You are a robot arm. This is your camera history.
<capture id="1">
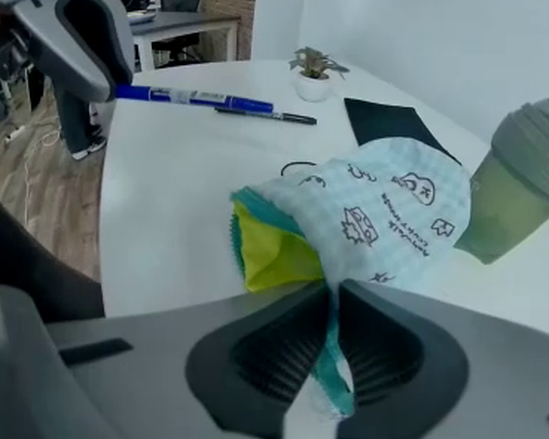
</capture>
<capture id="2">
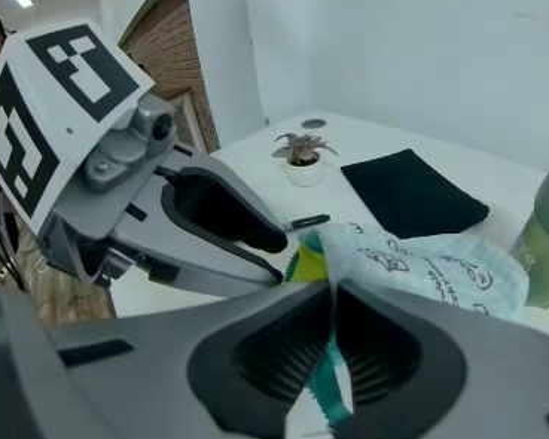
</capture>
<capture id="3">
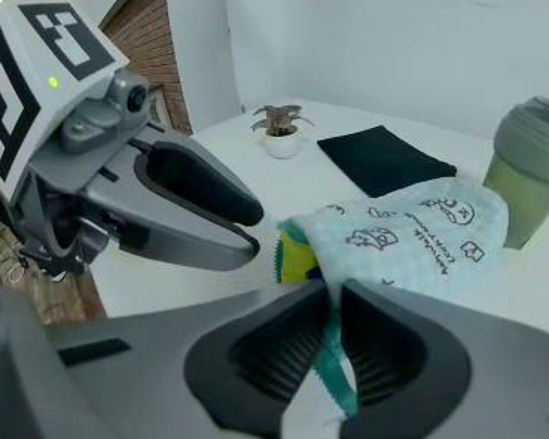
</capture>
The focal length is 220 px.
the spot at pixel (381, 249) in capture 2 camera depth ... 12.5 centimeters.
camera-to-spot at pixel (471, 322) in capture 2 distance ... 5.4 centimeters.
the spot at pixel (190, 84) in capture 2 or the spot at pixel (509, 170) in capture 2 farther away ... The spot at pixel (190, 84) in capture 2.
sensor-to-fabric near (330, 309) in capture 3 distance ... 11.2 centimeters.
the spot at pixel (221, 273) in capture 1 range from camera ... 17.3 centimeters.
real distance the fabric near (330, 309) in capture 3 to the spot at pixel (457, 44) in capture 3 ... 56.2 centimeters.
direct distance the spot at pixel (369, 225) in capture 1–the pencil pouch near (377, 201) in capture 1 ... 2.1 centimeters.
